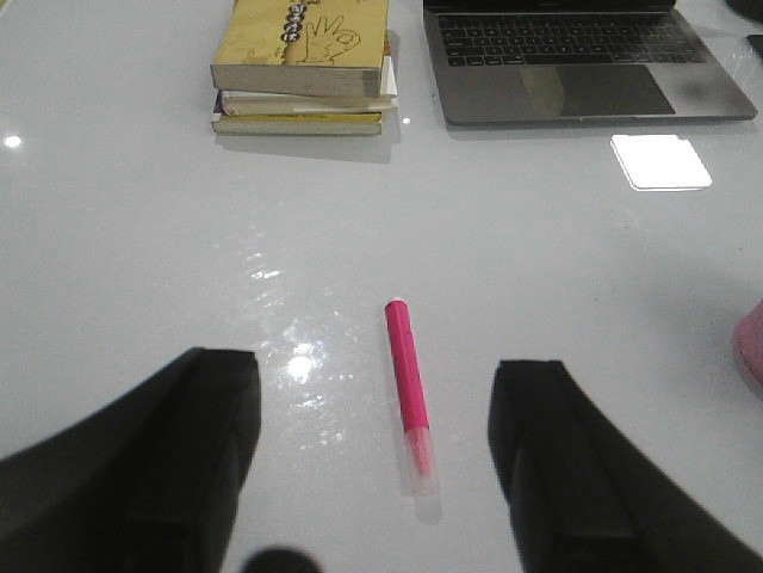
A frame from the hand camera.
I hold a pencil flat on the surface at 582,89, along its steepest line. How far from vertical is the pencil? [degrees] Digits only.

89

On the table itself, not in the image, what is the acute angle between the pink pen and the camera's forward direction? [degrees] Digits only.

10

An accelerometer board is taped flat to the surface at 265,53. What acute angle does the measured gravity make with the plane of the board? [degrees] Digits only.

88

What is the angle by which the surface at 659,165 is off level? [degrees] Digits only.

0

